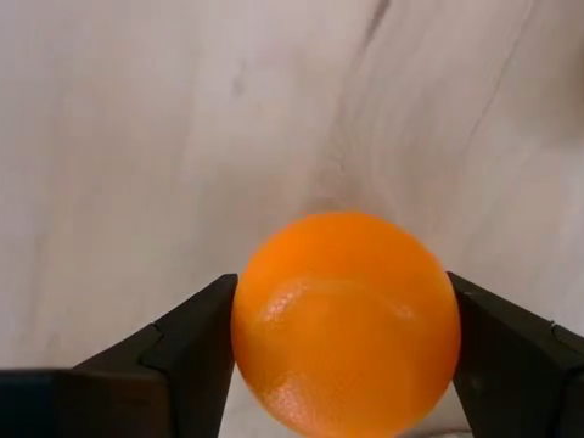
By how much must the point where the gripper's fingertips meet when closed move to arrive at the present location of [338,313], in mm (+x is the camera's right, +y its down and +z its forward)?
(-1, -3, -36)

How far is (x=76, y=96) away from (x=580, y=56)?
0.543 feet

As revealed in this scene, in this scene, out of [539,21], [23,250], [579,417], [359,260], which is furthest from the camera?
[23,250]

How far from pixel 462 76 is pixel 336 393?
0.106 metres

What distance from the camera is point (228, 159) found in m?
0.138

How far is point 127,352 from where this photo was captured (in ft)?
0.209

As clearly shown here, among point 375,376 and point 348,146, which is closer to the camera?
point 375,376

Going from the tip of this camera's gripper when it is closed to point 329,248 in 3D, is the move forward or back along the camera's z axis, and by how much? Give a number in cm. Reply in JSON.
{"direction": "back", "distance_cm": 2.9}

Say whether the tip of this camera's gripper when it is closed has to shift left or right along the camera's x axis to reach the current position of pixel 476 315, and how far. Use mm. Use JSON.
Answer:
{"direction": "right", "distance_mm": 29}

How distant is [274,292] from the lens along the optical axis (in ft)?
0.252

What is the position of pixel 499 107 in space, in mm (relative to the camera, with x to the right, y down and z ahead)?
(68, -36, 129)

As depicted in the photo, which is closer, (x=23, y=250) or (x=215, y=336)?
(x=215, y=336)

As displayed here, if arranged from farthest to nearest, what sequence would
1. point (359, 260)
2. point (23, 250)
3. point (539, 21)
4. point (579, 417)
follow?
point (23, 250) > point (539, 21) > point (359, 260) > point (579, 417)

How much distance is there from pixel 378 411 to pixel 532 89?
11.3 cm

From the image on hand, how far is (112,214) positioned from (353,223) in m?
0.099

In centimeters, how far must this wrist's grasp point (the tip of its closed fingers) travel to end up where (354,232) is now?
3.1

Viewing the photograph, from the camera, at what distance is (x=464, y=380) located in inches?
3.32

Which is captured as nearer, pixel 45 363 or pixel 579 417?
pixel 579 417

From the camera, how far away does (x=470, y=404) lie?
83mm

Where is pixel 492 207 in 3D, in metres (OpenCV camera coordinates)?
(0.070, -0.004, 0.138)

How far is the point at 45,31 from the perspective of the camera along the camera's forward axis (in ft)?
0.423

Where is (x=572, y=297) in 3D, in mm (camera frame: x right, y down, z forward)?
(105, 29, 145)

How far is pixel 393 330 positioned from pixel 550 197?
9.9cm

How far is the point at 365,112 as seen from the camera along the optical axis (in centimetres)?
13.1

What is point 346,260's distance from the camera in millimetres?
78

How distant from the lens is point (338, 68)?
12.8cm
